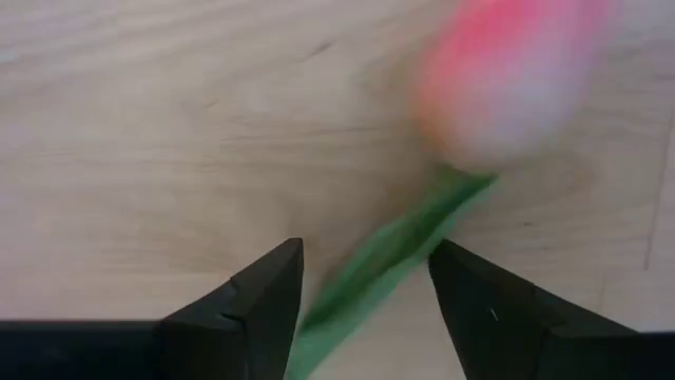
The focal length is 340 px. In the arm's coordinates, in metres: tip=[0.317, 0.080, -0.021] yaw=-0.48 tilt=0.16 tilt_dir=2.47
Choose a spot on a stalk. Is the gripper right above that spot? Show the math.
Stalk: at (392, 253)
Going straight down, the gripper lands at: (371, 249)
Gap right in the picture ≈ 0.006 m
Gap up in the picture ≈ 0.005 m
Picture right, in the arm's axes = (cos(yaw), sin(yaw)) = (cos(-0.48), sin(-0.48)) = (0.887, -0.462)
Picture up, in the arm's axes = (-sin(yaw), cos(yaw)) = (0.462, 0.887)
Move = gap right * picture right + gap up * picture up = 0.006 * (0.887, -0.462) + 0.005 * (0.462, 0.887) = (0.008, 0.002) m
Target = tip + move = (0.317, 0.080) + (0.008, 0.002) = (0.325, 0.082) m
Length of the move = sqrt(0.008^2 + 0.002^2) = 0.008 m
Lined up (within 0.02 m)? 0.008 < 0.02, so yes
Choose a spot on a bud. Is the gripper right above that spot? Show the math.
Bud: at (517, 74)
Going straight down, the gripper lands at: (371, 249)
Gap right in the picture ≈ 0.032 m
Gap up in the picture ≈ 0.054 m
Picture right, in the arm's axes = (cos(yaw), sin(yaw)) = (cos(-0.48), sin(-0.48)) = (0.887, -0.462)
Picture up, in the arm's axes = (-sin(yaw), cos(yaw)) = (0.462, 0.887)
Move = gap right * picture right + gap up * picture up = 0.032 * (0.887, -0.462) + 0.054 * (0.462, 0.887) = (0.053, 0.033) m
Target = tip + move = (0.317, 0.080) + (0.053, 0.033) = (0.370, 0.113) m
Length of the move = sqrt(0.053^2 + 0.033^2) = 0.062 m
Lined up (within 0.02 m)? 0.062 >= 0.02, so no
